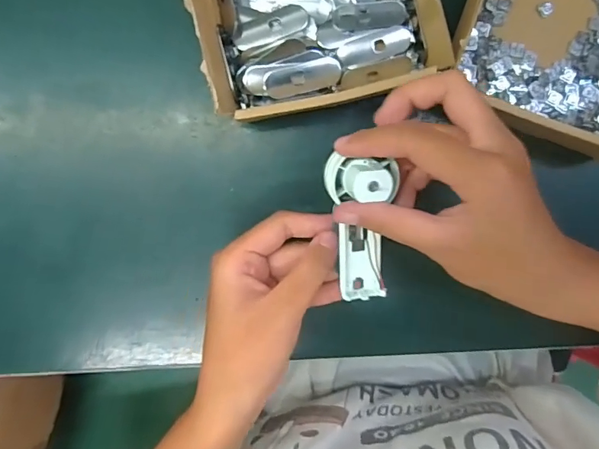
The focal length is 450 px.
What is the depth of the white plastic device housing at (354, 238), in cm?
25.9
